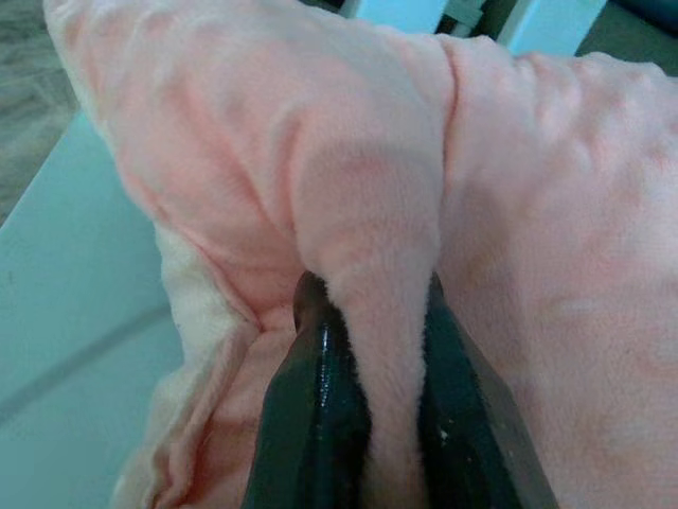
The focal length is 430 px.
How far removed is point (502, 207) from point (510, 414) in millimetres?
63

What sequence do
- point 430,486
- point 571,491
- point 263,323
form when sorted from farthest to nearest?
1. point 263,323
2. point 571,491
3. point 430,486

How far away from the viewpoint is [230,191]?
0.313ft

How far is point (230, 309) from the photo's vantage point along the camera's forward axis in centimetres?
10.5

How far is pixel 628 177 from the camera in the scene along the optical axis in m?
0.12

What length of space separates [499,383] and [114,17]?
13.5 cm

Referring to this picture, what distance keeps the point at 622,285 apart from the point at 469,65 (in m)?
0.07

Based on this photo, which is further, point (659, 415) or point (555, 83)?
point (555, 83)

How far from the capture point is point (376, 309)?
0.200ft

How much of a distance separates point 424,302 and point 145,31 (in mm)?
103

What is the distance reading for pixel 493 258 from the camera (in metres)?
0.11

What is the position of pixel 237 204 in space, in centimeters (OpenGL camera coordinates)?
(-2.4, 1.2, -9.6)

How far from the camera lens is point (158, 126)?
103mm

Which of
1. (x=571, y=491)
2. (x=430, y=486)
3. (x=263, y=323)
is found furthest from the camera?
(x=263, y=323)

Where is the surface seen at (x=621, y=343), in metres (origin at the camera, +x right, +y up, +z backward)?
(0.062, -0.019, -0.094)

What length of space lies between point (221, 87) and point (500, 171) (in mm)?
73

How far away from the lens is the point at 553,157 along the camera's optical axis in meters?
0.12

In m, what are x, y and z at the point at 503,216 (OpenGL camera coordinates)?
(0.041, 0.010, -0.109)

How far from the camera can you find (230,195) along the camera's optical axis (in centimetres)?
9.6

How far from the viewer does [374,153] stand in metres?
0.07

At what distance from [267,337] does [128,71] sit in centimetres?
7.9

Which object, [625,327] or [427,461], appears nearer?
[427,461]

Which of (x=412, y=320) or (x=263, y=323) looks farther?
(x=263, y=323)
